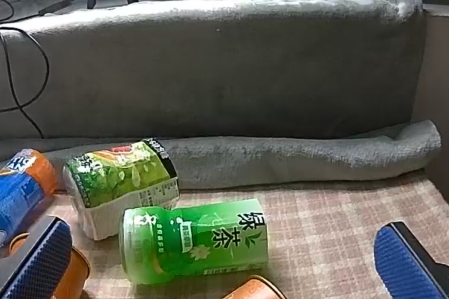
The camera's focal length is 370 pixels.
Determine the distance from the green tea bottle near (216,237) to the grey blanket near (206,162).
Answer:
5.5 inches
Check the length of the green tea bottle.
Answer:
4.5 inches
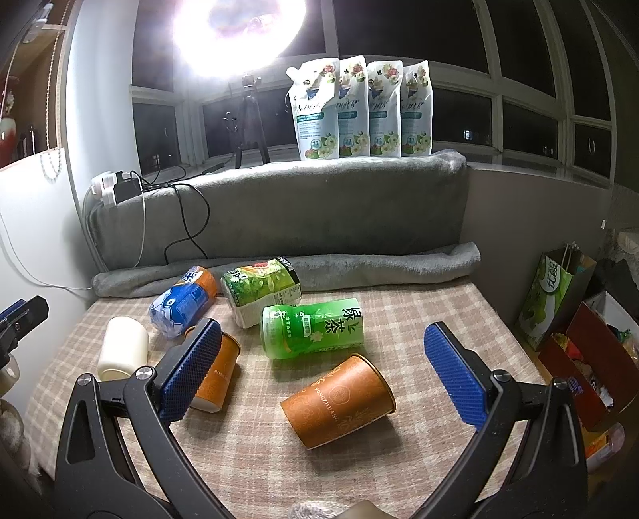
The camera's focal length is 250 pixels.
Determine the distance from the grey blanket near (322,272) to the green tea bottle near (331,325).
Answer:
5.4 inches
